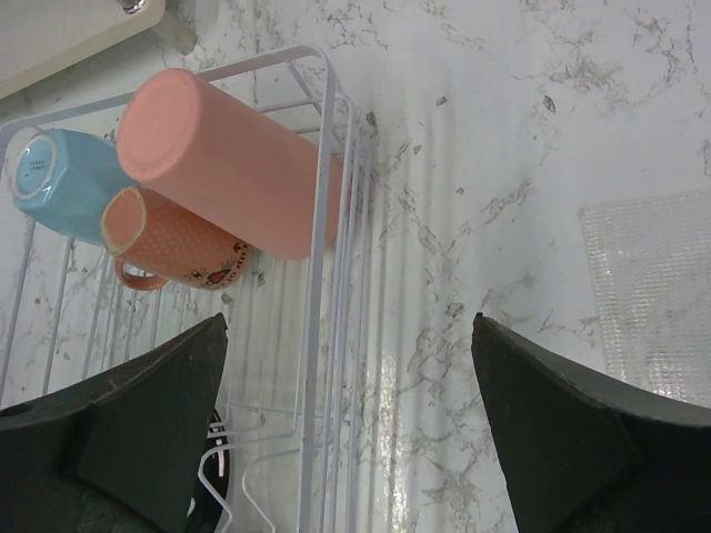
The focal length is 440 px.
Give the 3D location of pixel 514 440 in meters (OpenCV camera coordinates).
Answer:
(0.041, 0.044, 0.110)

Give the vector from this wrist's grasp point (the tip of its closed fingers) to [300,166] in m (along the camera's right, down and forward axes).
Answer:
(-0.031, -0.085, 0.123)

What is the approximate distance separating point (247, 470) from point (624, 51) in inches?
15.41

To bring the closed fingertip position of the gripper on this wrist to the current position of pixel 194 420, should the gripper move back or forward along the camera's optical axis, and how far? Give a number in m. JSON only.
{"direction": "back", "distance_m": 0.029}

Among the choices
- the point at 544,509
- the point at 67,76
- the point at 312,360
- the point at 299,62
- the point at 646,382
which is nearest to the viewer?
the point at 544,509

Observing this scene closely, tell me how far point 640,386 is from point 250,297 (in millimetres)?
276

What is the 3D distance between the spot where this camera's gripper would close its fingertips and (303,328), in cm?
19.0

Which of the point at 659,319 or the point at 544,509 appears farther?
the point at 659,319

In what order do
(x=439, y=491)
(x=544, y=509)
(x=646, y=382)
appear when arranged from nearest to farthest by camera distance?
(x=544, y=509)
(x=646, y=382)
(x=439, y=491)

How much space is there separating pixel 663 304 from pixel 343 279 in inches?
7.93

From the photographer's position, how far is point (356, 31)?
0.362 m

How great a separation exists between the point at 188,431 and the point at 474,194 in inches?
9.51

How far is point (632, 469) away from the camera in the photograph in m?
0.064

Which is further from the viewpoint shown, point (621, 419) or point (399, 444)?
point (399, 444)

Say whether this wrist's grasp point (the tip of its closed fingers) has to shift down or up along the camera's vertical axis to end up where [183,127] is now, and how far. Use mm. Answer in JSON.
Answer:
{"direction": "up", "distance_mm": 87}

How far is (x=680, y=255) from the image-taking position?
0.243 meters

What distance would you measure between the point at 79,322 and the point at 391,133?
0.366 metres

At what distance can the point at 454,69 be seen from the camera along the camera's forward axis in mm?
319

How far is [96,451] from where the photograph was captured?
7.4 centimetres

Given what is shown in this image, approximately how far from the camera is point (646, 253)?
0.820ft

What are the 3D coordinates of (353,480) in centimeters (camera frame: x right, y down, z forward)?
(0.0, 14.7, 29.8)

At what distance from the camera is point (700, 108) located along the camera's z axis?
25.1cm

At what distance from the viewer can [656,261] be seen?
0.247 m

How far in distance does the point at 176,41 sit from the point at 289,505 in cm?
43.5

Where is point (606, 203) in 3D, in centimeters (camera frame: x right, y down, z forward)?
(15.4, -3.9, 26.3)

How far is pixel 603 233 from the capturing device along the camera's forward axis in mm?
261
